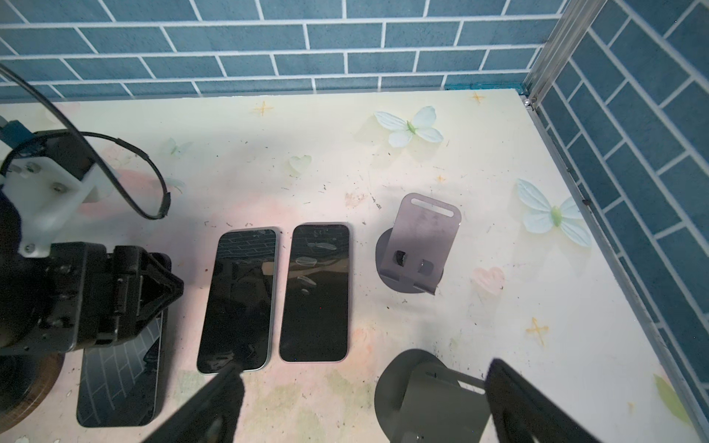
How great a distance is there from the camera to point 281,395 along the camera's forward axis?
24.3 centimetres

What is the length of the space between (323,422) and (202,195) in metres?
0.30

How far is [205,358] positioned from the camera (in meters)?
0.25

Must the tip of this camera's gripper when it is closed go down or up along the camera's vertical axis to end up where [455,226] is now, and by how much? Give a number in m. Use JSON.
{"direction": "up", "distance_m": 0.055}

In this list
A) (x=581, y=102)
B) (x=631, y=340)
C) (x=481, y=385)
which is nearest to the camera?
(x=481, y=385)

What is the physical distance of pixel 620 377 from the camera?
0.26 m

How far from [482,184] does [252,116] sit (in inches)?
15.09

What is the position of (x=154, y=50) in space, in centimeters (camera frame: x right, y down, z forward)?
(-33.9, -27.9, 41.1)

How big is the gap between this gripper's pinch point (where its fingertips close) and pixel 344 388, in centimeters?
18.0

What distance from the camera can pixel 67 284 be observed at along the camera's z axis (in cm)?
14.7

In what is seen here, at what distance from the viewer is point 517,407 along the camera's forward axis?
0.236ft

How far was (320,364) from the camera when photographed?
0.837 feet

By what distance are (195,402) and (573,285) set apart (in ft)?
1.24

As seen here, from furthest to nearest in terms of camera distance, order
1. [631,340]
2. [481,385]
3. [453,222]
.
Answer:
1. [631,340]
2. [453,222]
3. [481,385]

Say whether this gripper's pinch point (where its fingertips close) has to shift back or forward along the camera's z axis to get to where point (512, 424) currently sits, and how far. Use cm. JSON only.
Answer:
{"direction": "back", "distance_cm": 1.8}

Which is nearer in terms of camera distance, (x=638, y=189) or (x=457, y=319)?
(x=457, y=319)

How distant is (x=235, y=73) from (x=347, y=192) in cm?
31.3

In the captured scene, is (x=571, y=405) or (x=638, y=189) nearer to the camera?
(x=571, y=405)

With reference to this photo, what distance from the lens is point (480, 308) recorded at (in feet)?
0.93

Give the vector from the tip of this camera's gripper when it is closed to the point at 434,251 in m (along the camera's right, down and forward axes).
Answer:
(0.075, -0.031, 0.153)

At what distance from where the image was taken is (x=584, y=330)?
276mm

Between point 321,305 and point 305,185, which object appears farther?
point 305,185

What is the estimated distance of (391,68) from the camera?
0.46 m

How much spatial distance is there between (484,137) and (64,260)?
1.602 feet

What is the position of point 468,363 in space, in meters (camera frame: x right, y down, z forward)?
(0.112, 0.129, 0.259)

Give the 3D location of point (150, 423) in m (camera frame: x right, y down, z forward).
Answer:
(-0.195, 0.166, 0.230)

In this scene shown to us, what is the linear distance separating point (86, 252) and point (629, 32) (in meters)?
0.62
